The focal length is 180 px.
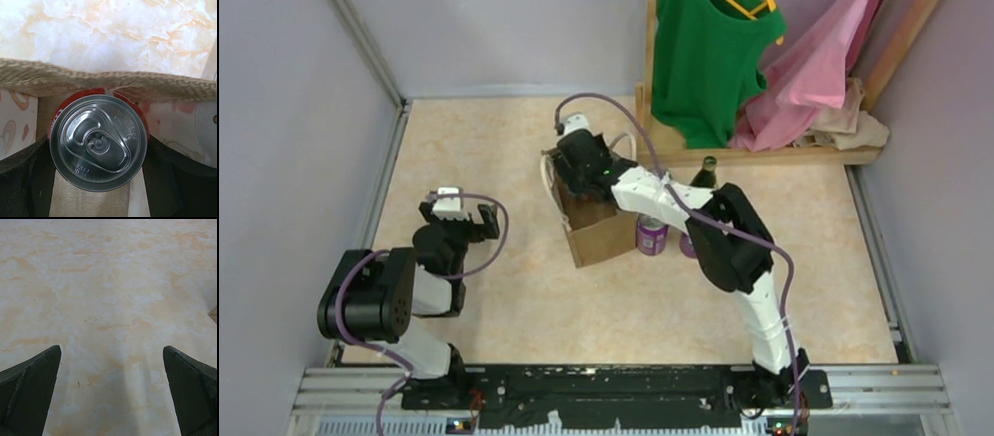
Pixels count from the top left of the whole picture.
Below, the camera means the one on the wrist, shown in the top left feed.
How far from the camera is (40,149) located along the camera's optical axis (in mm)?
99

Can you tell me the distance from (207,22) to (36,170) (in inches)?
10.52

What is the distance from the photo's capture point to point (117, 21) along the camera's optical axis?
0.720ft

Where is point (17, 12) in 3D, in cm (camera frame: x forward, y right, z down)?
(20.4, -10.7, -11.2)

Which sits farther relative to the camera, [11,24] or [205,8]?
[205,8]

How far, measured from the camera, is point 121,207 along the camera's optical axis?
21.1cm

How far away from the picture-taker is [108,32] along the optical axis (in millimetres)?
218

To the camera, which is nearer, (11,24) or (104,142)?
(104,142)

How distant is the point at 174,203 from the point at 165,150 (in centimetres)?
2.9

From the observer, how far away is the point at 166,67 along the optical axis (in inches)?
8.91

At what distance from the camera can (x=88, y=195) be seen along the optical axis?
0.207m

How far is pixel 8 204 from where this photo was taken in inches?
2.43

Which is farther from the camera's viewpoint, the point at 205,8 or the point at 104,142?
the point at 205,8

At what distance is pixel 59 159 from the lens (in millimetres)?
103

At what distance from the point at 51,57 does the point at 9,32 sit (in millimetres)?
55

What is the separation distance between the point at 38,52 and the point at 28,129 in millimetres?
93

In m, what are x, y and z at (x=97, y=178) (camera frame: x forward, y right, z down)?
(0.101, -0.006, 0.040)
